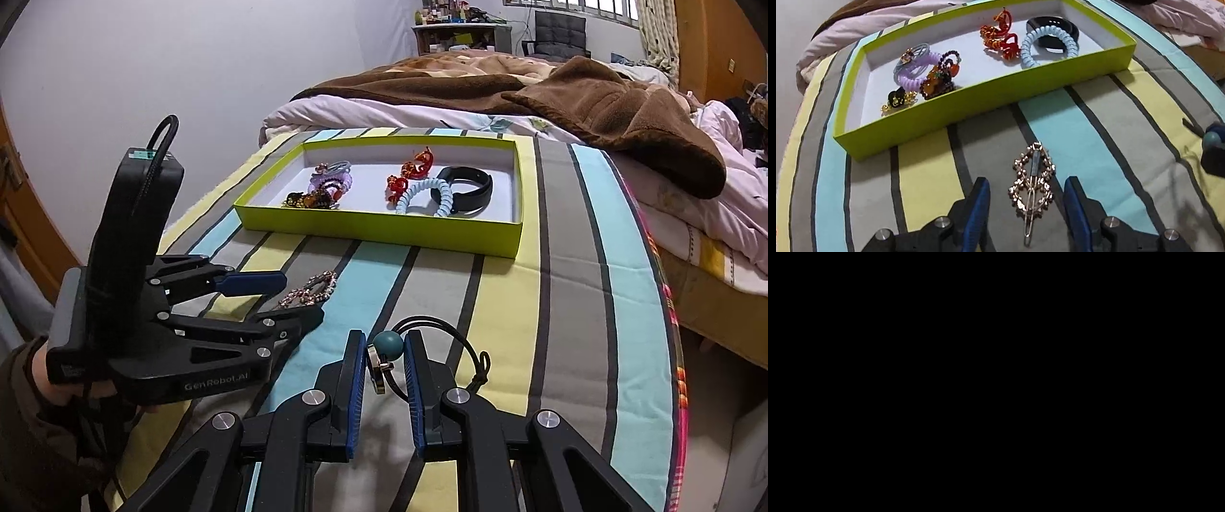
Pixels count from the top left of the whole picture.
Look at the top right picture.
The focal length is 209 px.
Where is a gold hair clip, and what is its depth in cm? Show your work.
Location: (1032, 189)
Edge pixels: (1008, 192), (1053, 195)
Apparent span = sqrt((1053 - 1008)^2 + (195 - 192)^2) = 45 px
True span ≈ 2.7 cm
Distance = focal length * true span / apparent span = 209 * 2.7 / 45 = 12.5 cm
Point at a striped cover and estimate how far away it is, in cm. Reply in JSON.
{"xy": [1096, 113], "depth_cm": 16.1}
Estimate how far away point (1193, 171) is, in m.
0.126
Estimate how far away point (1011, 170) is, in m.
0.132
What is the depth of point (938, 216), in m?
0.113
